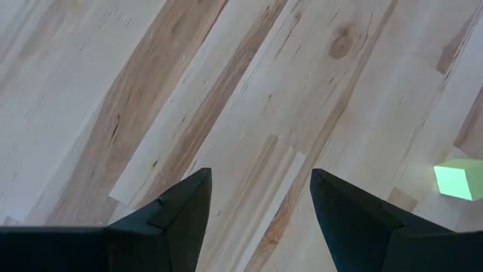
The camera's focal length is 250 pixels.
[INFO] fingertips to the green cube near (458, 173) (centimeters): 22.0
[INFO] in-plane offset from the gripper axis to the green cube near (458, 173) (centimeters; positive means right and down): [18.8, 5.1]
